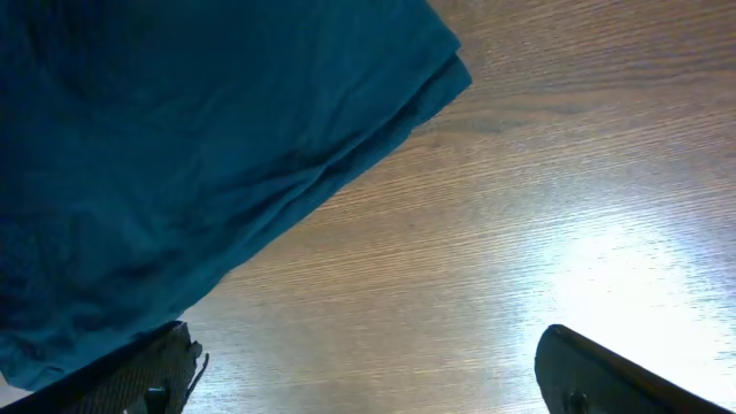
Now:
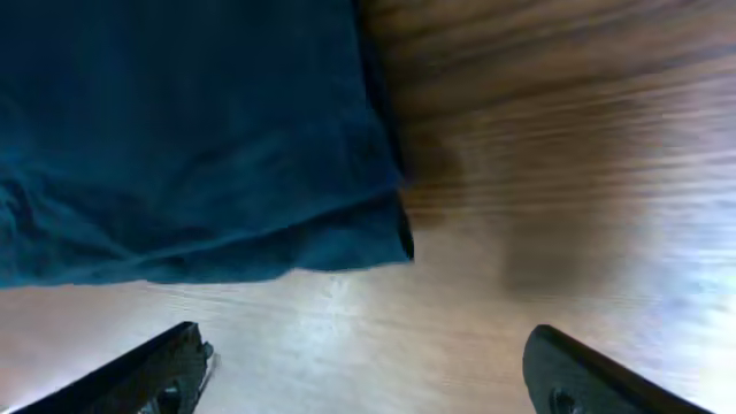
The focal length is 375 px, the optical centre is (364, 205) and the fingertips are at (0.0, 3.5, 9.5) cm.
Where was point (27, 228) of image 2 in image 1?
[55, 264]
